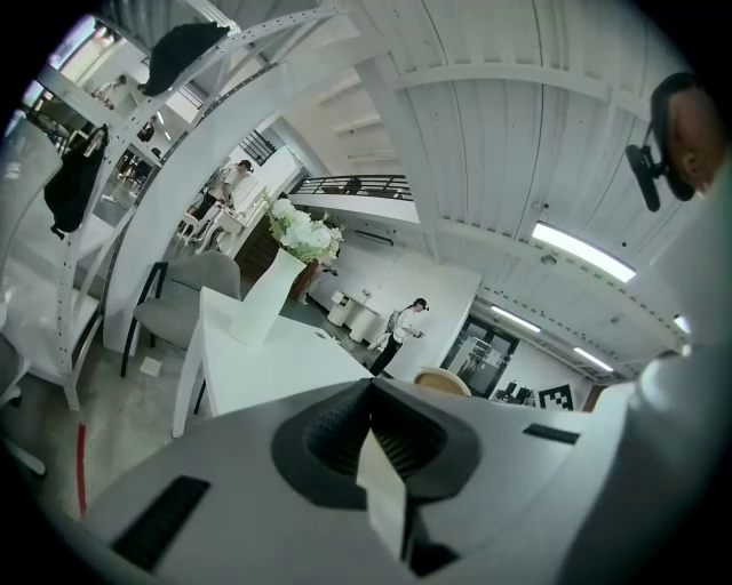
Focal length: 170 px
Now find how far the box located at column 443, row 381 is from the table located at column 264, row 359. Answer: Approximately 0.41 m
In terms of distance from the camera, does the box located at column 443, row 381 exceed the spot at column 506, row 303? Answer: No
In this picture, how far from the camera is the table located at column 264, row 359? Answer: Approximately 0.35 m
